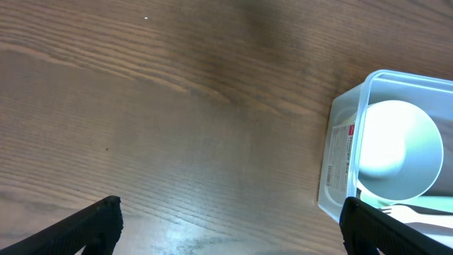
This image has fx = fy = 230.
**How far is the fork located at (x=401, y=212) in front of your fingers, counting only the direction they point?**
Roughly 17.1 centimetres.

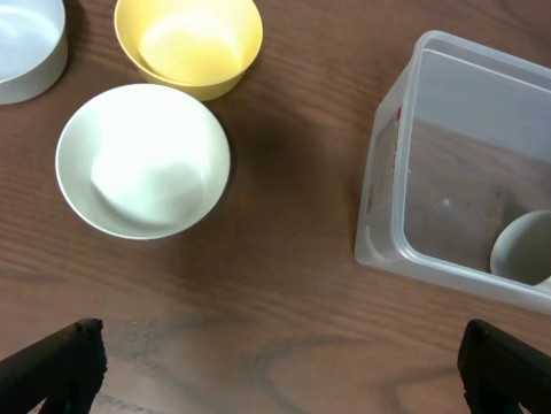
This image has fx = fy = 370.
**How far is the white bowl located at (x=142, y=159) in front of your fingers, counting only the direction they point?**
Roughly 22.4 centimetres.

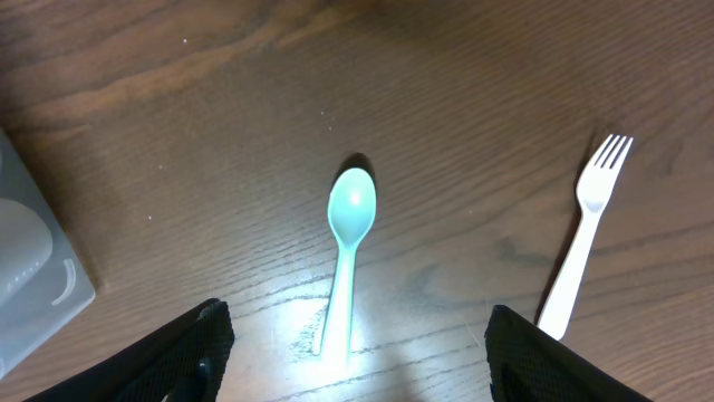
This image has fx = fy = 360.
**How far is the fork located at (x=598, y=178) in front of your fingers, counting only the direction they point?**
Roughly 16.3 centimetres.

